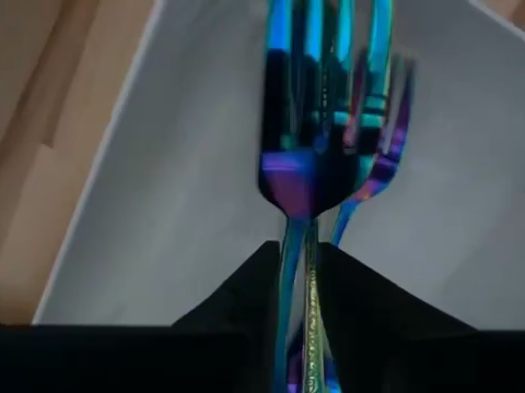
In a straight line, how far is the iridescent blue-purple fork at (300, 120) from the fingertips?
~4.3 centimetres.

